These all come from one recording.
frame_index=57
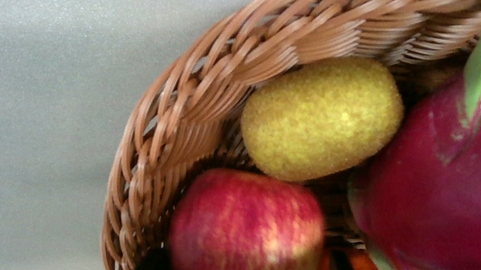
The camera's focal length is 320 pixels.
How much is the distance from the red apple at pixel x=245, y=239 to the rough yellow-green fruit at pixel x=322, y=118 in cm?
5.4
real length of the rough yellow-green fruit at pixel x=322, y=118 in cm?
6.2
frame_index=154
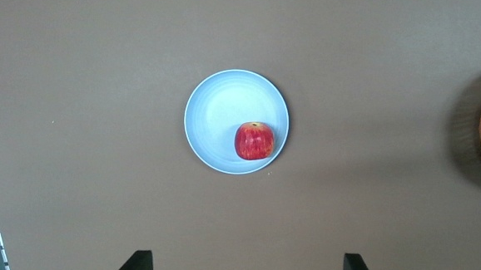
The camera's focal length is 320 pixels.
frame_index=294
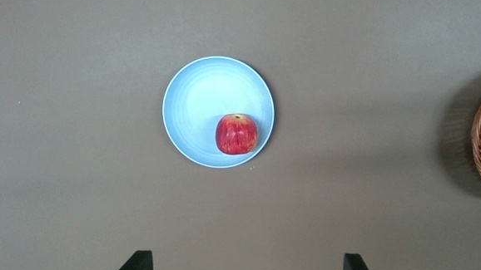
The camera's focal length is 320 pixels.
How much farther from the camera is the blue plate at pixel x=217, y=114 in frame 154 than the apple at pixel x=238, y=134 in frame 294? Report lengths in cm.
9.2
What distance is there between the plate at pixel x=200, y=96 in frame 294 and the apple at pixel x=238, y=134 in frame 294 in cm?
11.2
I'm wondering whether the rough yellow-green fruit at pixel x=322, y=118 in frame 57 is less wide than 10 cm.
Yes
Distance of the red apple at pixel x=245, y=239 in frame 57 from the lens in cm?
12.2
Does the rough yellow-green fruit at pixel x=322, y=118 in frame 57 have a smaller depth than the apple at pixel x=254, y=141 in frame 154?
Yes
